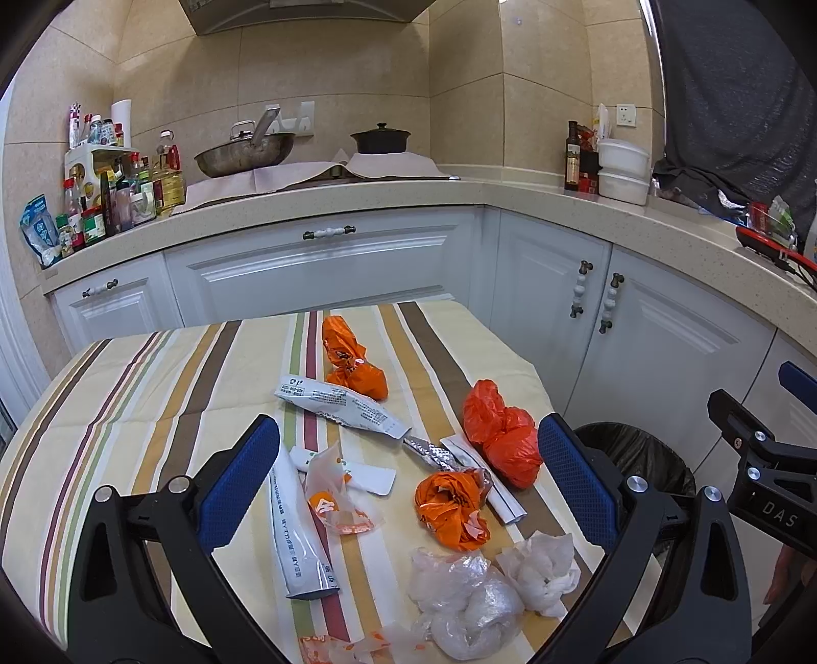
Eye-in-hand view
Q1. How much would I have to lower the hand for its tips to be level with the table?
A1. About 11.6 cm.

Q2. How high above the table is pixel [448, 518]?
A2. About 2.5 cm.

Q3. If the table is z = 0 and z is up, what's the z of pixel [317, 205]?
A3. About 14.1 cm.

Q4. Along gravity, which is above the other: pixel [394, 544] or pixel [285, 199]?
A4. Pixel [285, 199].

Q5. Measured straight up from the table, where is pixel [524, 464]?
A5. About 3.4 cm.

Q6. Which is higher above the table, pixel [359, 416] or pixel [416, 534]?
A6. Pixel [359, 416].

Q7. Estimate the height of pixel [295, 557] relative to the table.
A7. About 2.1 cm.

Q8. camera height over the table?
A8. About 21.0 cm.

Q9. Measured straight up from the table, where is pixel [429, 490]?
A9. About 3.0 cm.

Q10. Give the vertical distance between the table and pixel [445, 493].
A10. About 2.4 cm.

